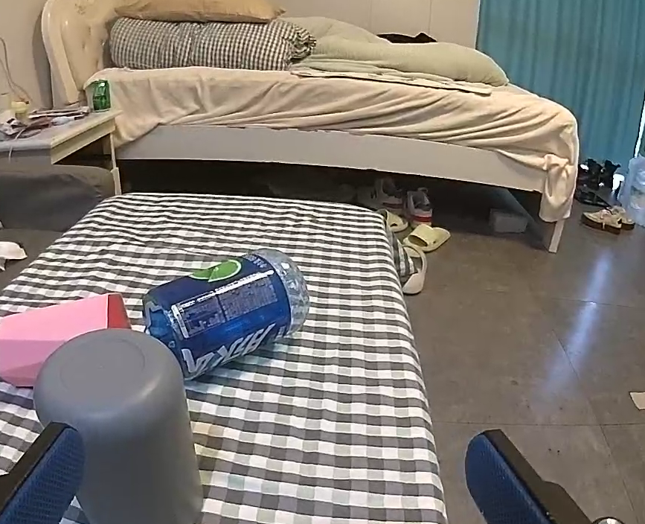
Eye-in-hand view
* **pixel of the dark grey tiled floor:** column 576, row 362
